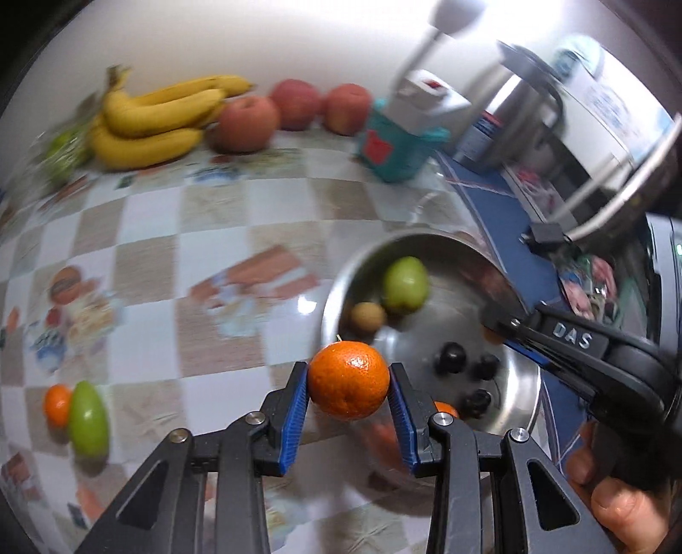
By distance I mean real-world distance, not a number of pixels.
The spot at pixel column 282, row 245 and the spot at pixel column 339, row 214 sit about 6.7 cm from each other.
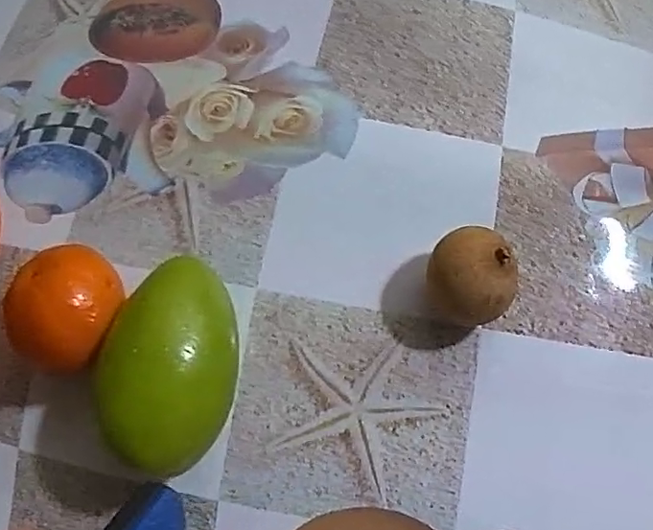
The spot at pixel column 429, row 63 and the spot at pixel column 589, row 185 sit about 6.8 cm from each other.
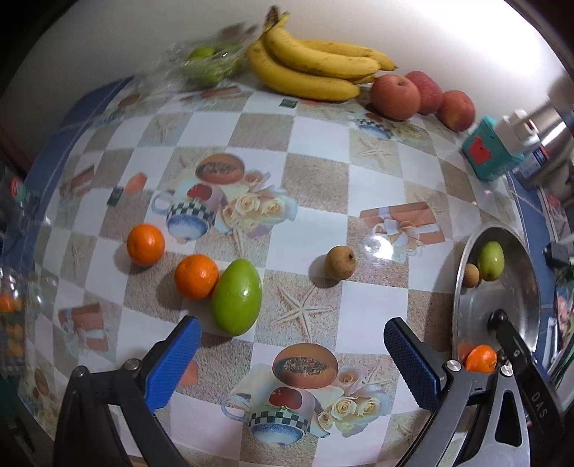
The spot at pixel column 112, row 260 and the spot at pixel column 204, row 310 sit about 11.8 cm from each other.
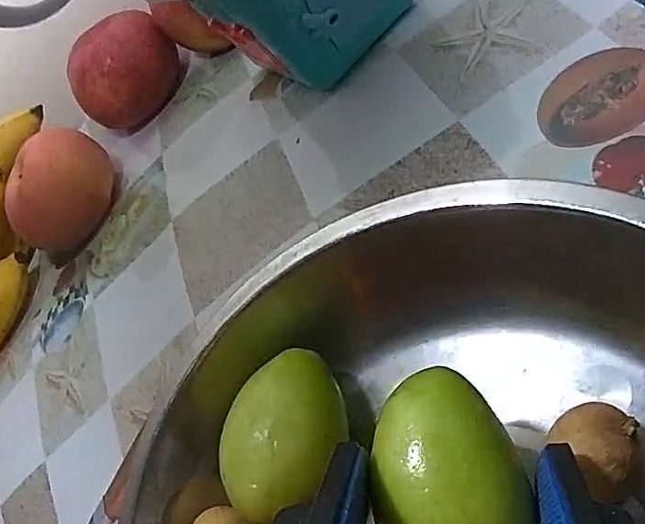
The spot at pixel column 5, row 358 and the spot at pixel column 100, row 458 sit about 14.9 cm from each other.
